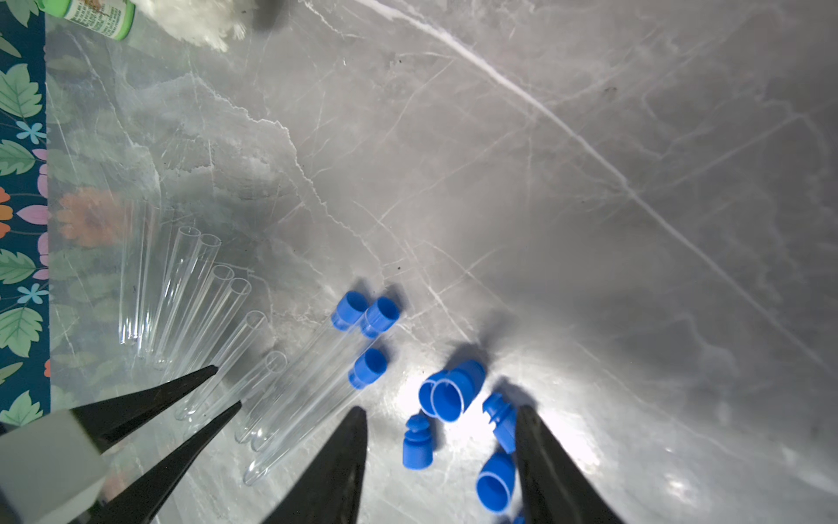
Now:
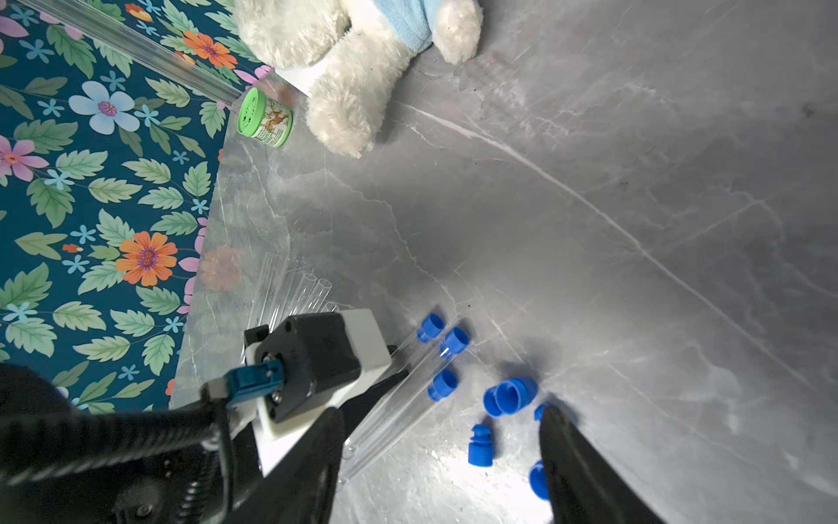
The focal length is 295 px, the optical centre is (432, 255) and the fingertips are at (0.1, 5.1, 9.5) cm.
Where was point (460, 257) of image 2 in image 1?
[384, 202]
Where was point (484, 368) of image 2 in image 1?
[421, 347]
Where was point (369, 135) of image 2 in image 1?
[232, 9]
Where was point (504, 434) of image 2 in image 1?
[445, 425]
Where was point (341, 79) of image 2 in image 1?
out of view
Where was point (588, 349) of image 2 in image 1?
[551, 323]
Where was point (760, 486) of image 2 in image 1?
[747, 482]
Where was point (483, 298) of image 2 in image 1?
[417, 258]
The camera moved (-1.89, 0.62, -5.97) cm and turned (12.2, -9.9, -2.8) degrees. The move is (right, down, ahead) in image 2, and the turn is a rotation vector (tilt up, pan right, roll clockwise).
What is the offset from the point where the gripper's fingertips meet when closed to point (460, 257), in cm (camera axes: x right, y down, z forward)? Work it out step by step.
Match in image 1: (384, 202)
Lens distortion: small
Corrected for the turn = (384, 202) rotated by (-12.2, 9.9, 2.8) degrees = (437, 265)
Shift in x = 437 − 460 = -23 px
Pixels from centre = 437 − 432 = 5 px
Depth = (focal length × move right − pixels from centre × move ahead) / shift = (295 × (-1.89) − 5 × (-5.97)) / (-23) = (-557.55 − (-29.85)) / (-23) = -527.7 / (-23) = 22.9 cm
Right of the camera = (x − centre x) × depth / focal length = (460 − 432) × 22.9 / 295 = 2.2 cm
Down from the camera = (y − centre y) × depth / focal length = (257 − 255) × 22.9 / 295 = 0.2 cm
Offset = (right, down, depth) − fingertips = (2.2, 0.2, 22.9) − (0.1, 5.1, 9.5) = (2.1, -4.9, 13.4) cm
Would closing now pinch that exact spot? no
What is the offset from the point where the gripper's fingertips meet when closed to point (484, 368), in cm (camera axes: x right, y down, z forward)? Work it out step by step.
Match in image 1: (421, 347)
Lens distortion: small
Corrected for the turn = (421, 347) rotated by (-12.2, 9.9, 2.8) degrees = (467, 424)
Shift in y = 424 − 368 = 56 px
Pixels from centre = 424 − 255 = 169 px
Depth = (focal length × move down − pixels from centre × move ahead) / shift = (295 × 0.62 − 169 × (-5.97)) / 56 = (182.9 − (-1008.93)) / 56 = 1191.83 / 56 = 21.3 cm
Right of the camera ≈ 3.8 cm
Down from the camera ≈ 7.6 cm
Offset = (right, down, depth) − fingertips = (3.8, 7.6, 21.3) − (0.1, 5.1, 9.5) = (3.7, 2.5, 11.8) cm
Would closing now pinch that exact spot? no
